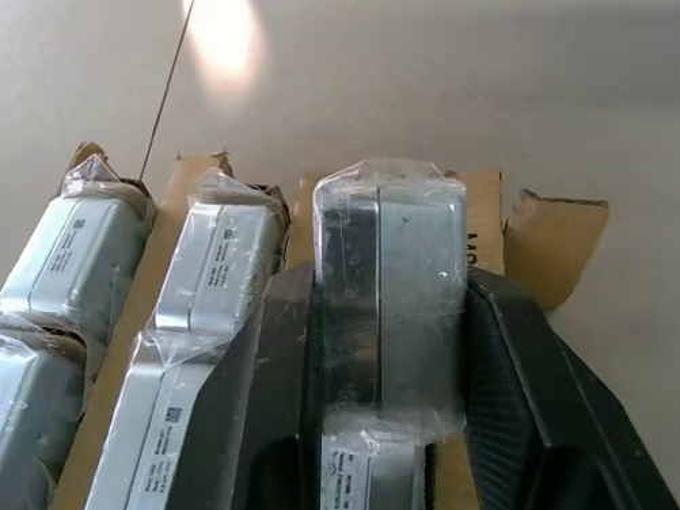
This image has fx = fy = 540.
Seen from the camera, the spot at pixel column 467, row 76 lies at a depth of 24.3 cm.
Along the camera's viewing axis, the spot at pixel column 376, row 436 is 8.8 cm out.
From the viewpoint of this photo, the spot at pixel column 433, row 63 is 25.0 cm away.
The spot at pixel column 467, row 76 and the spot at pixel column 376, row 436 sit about 19.8 cm from each other.
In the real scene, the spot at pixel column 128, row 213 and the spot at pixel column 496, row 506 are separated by 13.2 cm, point to point.
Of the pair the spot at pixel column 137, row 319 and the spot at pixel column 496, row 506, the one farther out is the spot at pixel column 137, row 319.
